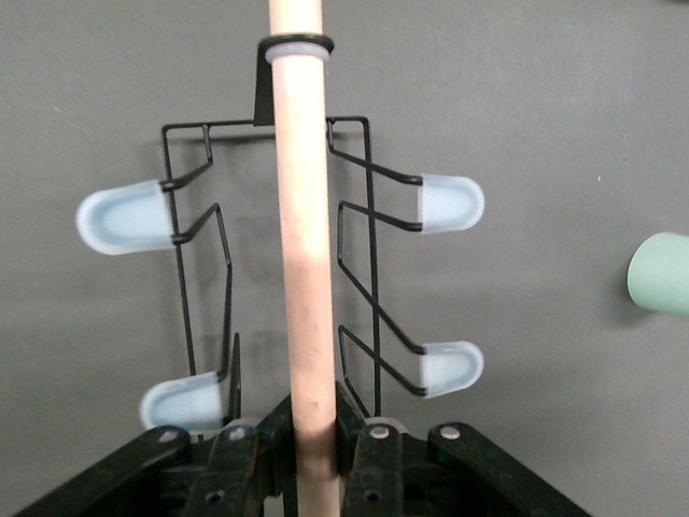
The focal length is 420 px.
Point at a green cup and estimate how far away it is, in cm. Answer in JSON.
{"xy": [659, 268], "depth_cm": 36.6}
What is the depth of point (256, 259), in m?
0.310
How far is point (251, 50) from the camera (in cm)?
28.9
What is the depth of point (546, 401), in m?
0.395
